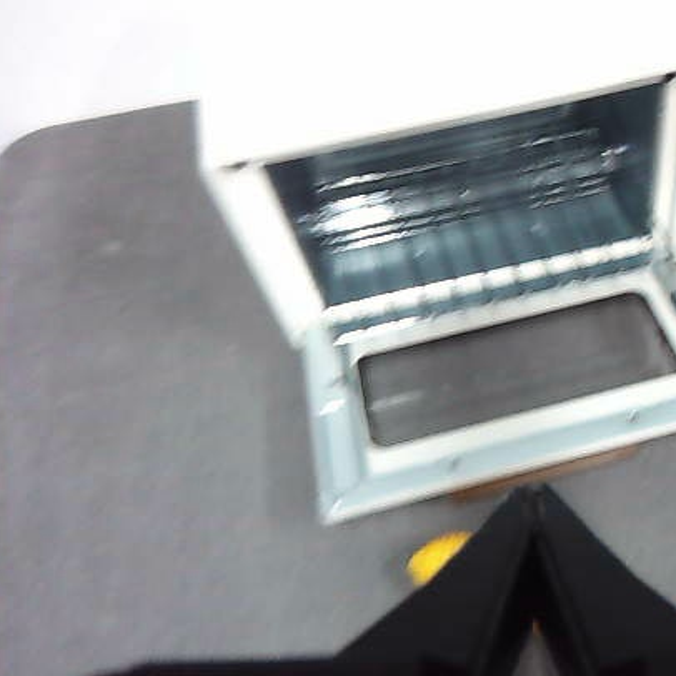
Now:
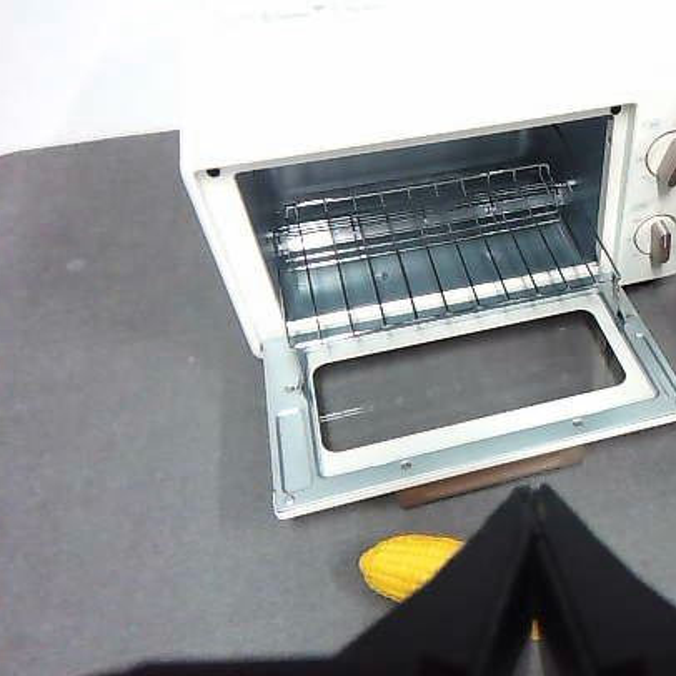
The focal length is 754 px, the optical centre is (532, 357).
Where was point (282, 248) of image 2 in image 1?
[319, 230]
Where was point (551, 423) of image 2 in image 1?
[605, 416]
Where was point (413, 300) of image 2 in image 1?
[456, 283]
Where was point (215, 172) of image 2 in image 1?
[240, 165]
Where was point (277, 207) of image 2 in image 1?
[311, 188]
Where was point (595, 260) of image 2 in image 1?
[648, 234]
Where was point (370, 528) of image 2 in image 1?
[421, 527]
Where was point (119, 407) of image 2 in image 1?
[163, 398]
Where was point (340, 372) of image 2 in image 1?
[383, 362]
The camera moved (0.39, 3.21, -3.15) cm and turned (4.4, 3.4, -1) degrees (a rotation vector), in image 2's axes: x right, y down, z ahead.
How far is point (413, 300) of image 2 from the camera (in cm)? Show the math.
In image 1: (456, 283)
Lens distortion: small
With the camera's turn undone = (456, 283) rotated by (-4.4, -3.4, 1) degrees = (412, 339)
Parallax in y = 339 - 300 = 39 px
Pixels from centre = 339 - 357 = -18 px
Depth = (focal length · move down - pixels from centre · move ahead) / parallax = (754 · 3.21 - (-18) · (-3.15)) / 39 = (2420.34 - 56.7) / 39 = 2363.64 / 39 = 60.6 cm
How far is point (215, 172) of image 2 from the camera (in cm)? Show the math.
In image 1: (240, 165)
Lens distortion: small
With the camera's turn undone = (240, 165) rotated by (-4.4, -3.4, 1) degrees = (196, 216)
Parallax in y = 216 - 172 = 44 px
Pixels from centre = 216 - 357 = -141 px
Depth = (focal length · move down - pixels from centre · move ahead) / parallax = (754 · 3.21 - (-141) · (-3.15)) / 44 = (2420.34 - 444.15) / 44 = 1976.19 / 44 = 44.9 cm
